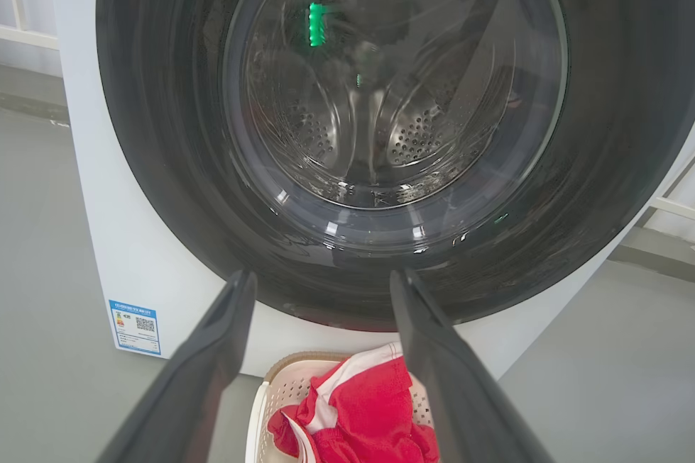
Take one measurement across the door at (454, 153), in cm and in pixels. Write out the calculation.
Real size ≈ 49.4 cm
Edge pixels: (123, 153), (676, 153)
Size in the image = 676 − 123 = 553 px
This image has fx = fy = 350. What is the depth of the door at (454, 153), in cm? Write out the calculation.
Depth = focal length × real size / size in the image = 350 × 49.4 / 553 = 31.3 cm
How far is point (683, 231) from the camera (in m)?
1.372
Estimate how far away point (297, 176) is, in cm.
40.2
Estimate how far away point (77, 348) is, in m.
0.570
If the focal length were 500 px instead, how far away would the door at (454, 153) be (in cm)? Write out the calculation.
Depth = focal length × real size / size in the image = 500 × 49.4 / 553 = 44.7 cm
